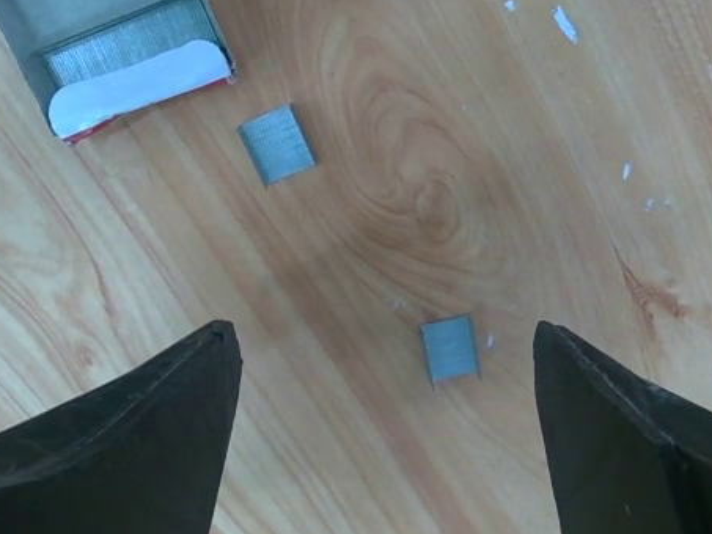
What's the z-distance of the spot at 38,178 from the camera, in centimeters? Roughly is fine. 15 cm.
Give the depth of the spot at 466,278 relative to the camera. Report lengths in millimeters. 167 mm.
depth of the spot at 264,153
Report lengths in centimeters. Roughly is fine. 15 cm.
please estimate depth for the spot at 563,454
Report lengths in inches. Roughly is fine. 5 in.
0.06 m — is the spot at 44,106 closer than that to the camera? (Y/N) N.
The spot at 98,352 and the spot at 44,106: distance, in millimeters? 61 mm.
